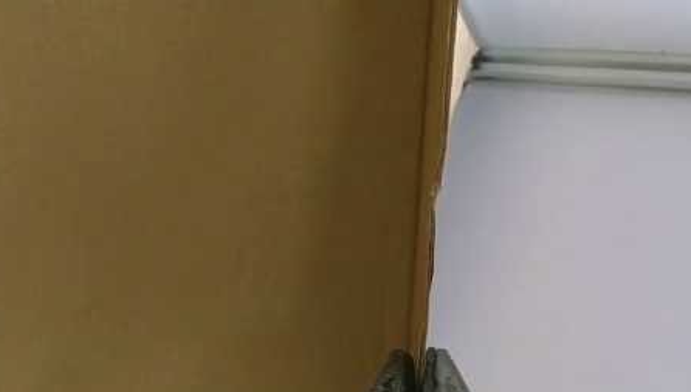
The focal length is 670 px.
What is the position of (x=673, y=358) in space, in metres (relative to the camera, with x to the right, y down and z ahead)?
(0.267, 0.132, 0.507)

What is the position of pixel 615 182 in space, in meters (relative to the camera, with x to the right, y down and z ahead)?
(0.251, -0.014, 0.600)

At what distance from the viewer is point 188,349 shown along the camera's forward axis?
19.5cm

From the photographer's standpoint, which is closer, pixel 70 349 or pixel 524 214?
pixel 70 349

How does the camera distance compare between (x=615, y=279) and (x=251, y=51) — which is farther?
(x=615, y=279)

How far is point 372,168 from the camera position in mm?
187

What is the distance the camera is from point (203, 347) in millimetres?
195

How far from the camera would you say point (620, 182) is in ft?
1.962

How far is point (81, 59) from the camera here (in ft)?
0.642

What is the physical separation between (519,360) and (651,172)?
211mm

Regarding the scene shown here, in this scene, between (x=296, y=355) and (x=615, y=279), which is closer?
(x=296, y=355)

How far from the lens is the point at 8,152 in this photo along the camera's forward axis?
20.0cm

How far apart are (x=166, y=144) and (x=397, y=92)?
0.065m

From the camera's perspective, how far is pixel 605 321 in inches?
21.54

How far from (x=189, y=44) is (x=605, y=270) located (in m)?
0.474

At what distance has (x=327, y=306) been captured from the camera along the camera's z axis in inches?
7.45
